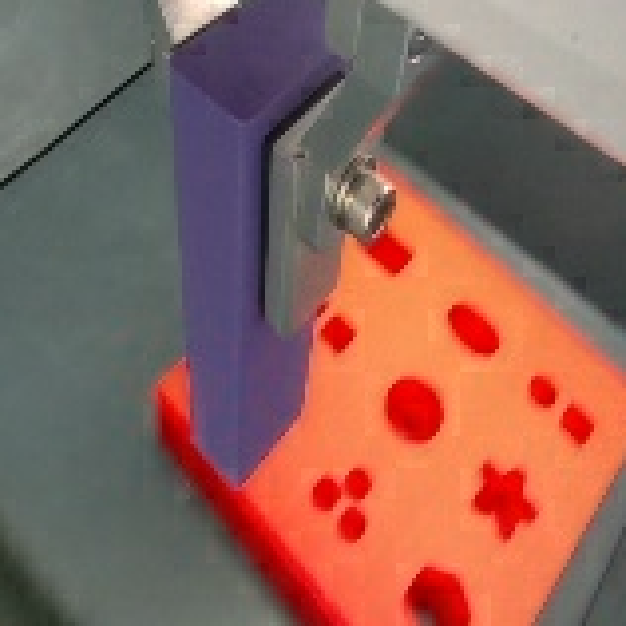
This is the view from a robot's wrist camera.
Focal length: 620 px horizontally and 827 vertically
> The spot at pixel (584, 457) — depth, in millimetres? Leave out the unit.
405
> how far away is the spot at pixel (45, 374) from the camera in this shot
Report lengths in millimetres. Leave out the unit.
431
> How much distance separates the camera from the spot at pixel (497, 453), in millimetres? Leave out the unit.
398
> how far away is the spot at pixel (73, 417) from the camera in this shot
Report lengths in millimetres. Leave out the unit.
419
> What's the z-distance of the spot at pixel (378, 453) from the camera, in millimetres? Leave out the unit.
385
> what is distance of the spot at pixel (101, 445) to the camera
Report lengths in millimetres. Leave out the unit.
412
